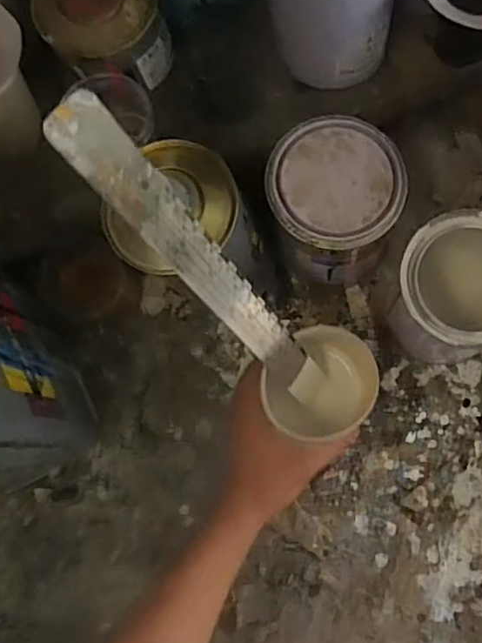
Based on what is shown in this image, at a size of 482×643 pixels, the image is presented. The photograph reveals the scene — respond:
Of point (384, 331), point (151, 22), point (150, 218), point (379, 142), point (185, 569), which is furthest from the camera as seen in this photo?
point (384, 331)

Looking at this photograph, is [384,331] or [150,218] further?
[384,331]

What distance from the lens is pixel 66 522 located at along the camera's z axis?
0.569m

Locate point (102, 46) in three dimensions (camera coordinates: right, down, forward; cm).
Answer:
(-10.8, -22.0, 51.7)

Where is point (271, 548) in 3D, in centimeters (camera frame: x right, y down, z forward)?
(2.9, 20.4, 54.2)

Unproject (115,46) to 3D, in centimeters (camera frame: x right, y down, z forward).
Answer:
(-9.8, -22.2, 51.9)

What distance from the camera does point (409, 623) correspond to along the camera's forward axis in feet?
1.696

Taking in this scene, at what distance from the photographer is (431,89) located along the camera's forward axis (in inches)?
21.24

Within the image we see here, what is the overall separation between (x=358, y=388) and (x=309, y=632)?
0.221m

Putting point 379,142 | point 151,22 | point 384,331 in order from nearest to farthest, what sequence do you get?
point 379,142 → point 151,22 → point 384,331

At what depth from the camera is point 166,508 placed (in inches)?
22.24

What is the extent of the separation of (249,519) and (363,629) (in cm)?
17.4

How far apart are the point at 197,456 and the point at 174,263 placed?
246 mm

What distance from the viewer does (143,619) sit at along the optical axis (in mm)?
402

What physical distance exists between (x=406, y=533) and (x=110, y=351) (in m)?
0.322

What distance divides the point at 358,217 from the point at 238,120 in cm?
18.4

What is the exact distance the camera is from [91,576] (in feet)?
1.828

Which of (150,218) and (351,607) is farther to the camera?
(351,607)

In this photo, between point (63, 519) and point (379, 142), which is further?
point (63, 519)

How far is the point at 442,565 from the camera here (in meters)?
0.521

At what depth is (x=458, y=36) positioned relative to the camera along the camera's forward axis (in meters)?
0.547

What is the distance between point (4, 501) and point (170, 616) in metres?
0.241

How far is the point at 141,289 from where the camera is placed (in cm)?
59.7
